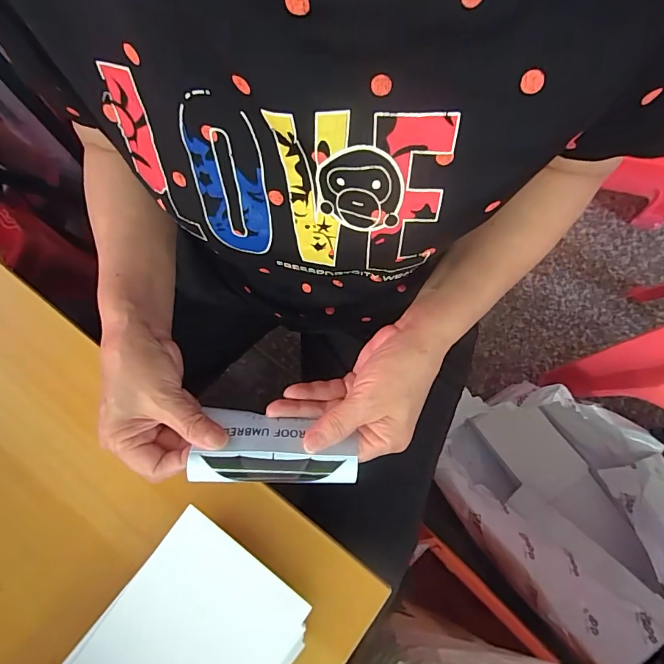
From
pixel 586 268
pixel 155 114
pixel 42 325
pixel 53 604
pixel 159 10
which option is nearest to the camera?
pixel 159 10

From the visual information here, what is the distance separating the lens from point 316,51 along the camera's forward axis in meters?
0.174

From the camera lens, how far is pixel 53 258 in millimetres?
610

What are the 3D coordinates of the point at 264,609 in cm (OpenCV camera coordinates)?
(-5.1, 20.6, 31.1)

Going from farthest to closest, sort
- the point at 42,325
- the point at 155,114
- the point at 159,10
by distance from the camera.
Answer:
the point at 42,325 → the point at 155,114 → the point at 159,10

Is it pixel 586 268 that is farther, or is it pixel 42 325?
pixel 586 268

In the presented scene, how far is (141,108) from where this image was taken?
23.6cm

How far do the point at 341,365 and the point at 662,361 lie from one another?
0.501m

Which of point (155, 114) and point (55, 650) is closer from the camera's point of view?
point (155, 114)

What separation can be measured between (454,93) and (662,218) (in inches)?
42.39

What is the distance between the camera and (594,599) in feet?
2.085

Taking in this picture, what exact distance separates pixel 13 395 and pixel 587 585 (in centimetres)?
81.3

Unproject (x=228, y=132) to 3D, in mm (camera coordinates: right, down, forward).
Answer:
(-56, -108, 226)

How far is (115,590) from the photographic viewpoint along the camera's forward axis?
0.321 metres

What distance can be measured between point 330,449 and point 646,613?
2.159 ft

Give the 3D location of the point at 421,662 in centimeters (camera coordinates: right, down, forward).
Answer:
(7.7, 28.4, 36.0)

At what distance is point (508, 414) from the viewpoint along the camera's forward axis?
856 mm

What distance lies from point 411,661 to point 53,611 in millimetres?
294

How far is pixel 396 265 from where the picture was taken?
0.920 feet

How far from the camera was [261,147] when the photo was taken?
22.9 centimetres

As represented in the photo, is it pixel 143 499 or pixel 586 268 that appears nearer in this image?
pixel 143 499

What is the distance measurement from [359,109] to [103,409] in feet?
0.827

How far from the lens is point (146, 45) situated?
19.9 cm
